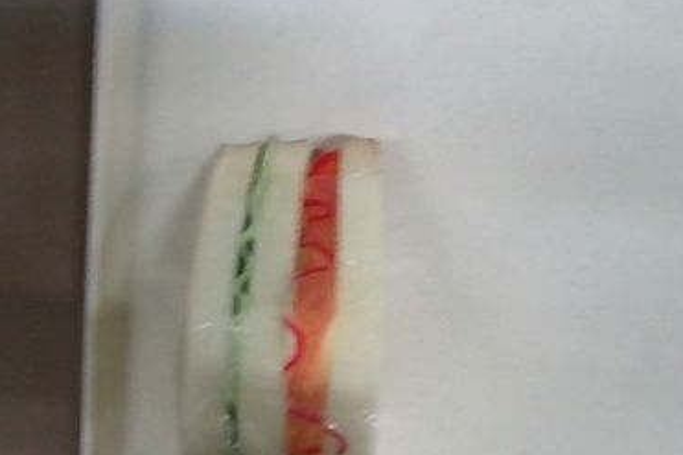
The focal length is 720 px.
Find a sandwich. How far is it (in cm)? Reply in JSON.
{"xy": [282, 400], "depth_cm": 15.5}
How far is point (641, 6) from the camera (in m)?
0.208
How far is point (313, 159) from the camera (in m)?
0.195
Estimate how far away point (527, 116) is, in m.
0.217
